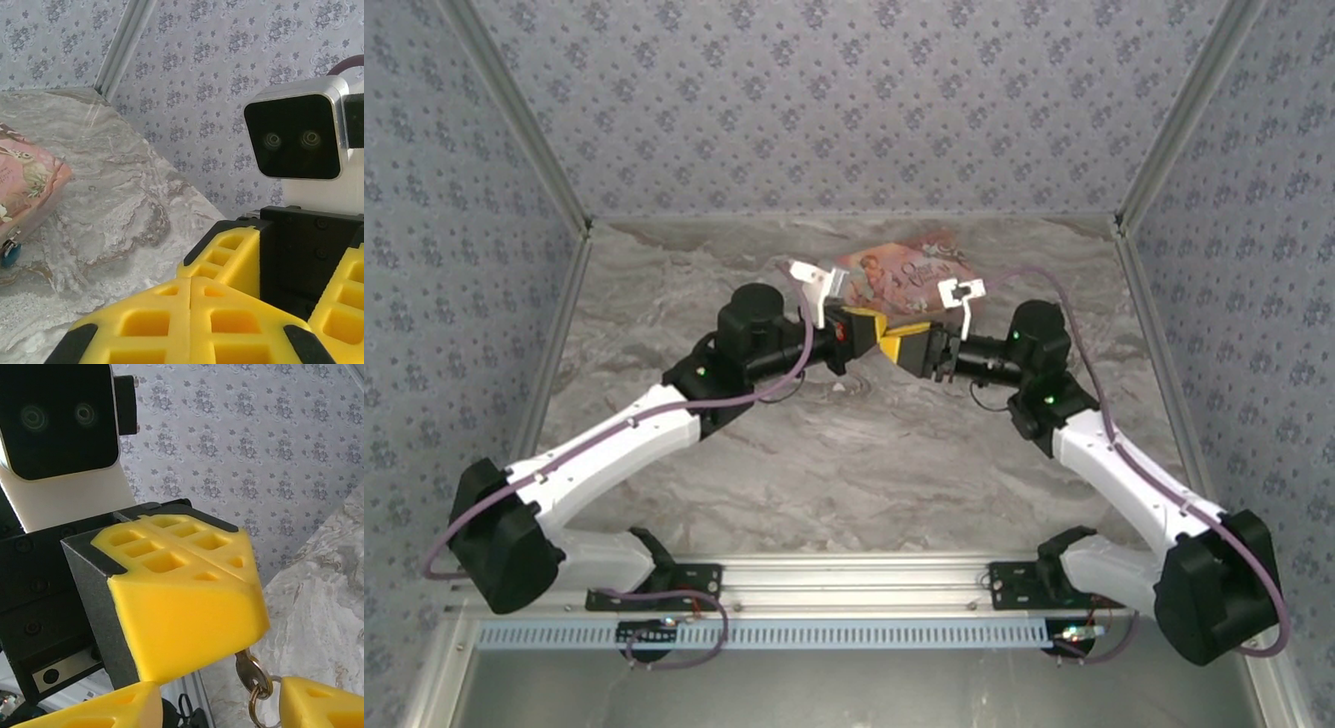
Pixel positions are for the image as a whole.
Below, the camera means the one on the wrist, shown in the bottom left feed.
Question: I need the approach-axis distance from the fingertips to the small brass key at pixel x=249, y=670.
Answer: 0.6 cm

